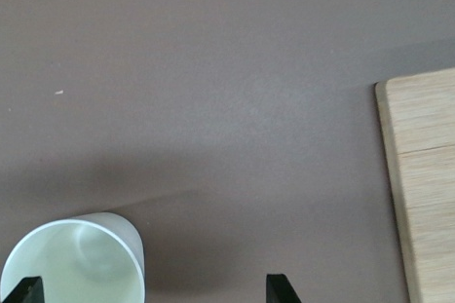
finger-to-cup at (87, 258) gap ... 13 cm
